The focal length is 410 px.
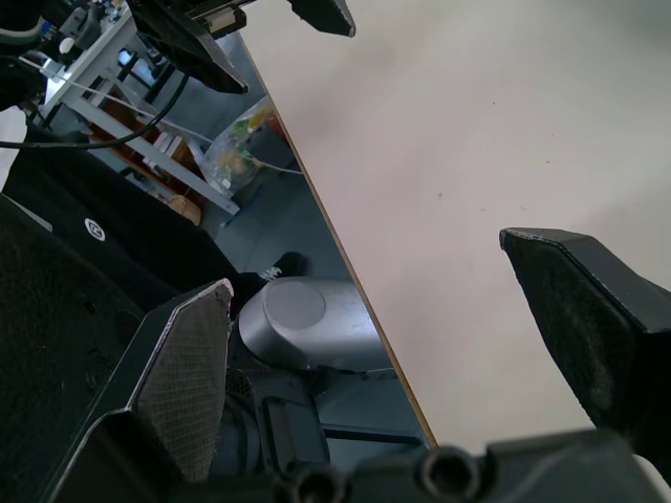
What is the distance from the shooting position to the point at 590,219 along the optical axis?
15.8 cm

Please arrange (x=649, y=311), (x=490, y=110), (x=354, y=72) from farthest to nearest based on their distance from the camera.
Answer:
(x=354, y=72) > (x=490, y=110) > (x=649, y=311)

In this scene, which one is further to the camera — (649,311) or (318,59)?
(318,59)

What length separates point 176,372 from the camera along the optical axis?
0.237 feet

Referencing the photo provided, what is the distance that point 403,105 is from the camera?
9.92 inches

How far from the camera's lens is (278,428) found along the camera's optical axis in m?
0.294

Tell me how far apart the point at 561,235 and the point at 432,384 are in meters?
0.093

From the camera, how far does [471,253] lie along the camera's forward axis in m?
0.177

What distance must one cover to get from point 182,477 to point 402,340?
0.118 meters

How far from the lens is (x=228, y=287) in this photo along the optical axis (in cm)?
10.6

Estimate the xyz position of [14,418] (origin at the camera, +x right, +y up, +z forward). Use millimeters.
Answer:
(-137, -72, 170)

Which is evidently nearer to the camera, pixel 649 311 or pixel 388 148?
pixel 649 311

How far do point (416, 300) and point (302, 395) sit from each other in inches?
7.59

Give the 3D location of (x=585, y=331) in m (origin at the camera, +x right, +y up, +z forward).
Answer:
(0.044, -0.015, 0.071)

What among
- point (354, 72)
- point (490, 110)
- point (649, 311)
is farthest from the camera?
point (354, 72)

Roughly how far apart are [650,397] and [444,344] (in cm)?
10.3

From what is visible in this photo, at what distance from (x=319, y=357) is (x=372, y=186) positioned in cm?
20.6

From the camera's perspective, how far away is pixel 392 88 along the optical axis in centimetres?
26.6

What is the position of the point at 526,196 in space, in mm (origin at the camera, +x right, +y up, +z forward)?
(83, 23, 177)

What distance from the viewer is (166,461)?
64mm

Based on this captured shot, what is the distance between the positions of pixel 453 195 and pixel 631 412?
14.4 cm

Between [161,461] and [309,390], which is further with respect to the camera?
[309,390]

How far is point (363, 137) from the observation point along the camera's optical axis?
25.3 centimetres
